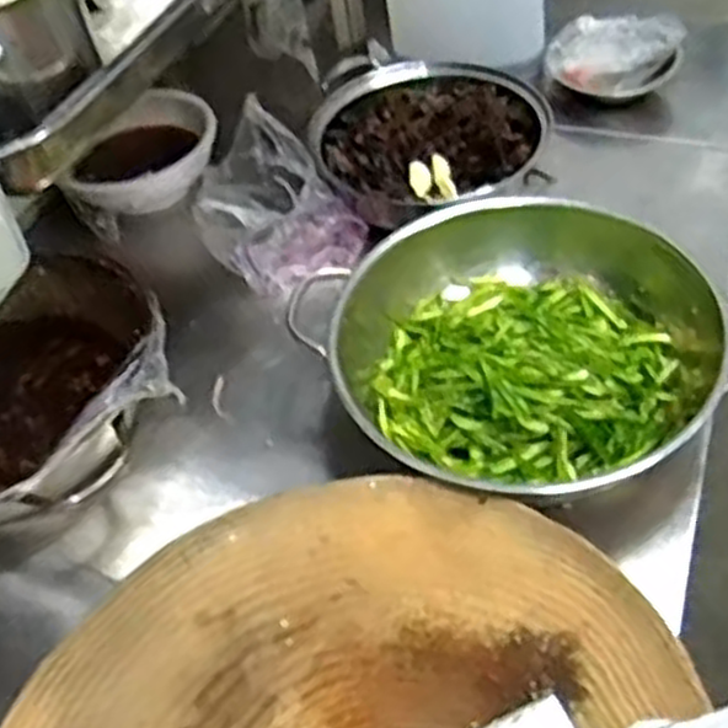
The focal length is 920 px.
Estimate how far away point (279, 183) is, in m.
0.89
